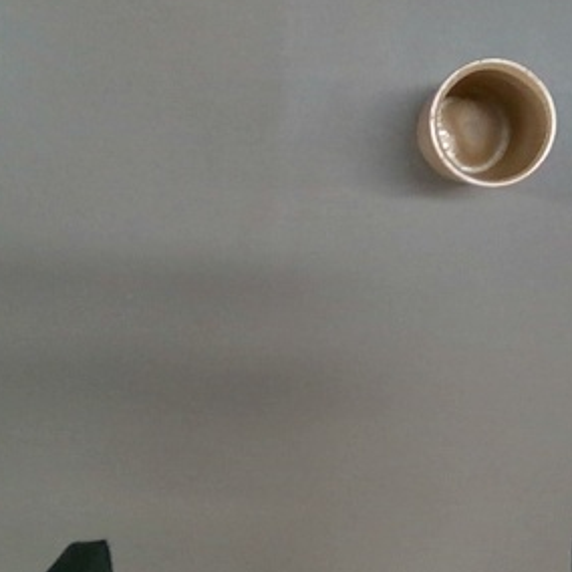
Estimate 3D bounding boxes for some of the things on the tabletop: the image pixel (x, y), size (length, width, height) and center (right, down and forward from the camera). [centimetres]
- brown cup: [492, 121]; [8.5, 8.5, 9.3]; [14.2, -11.6, 55.2] cm

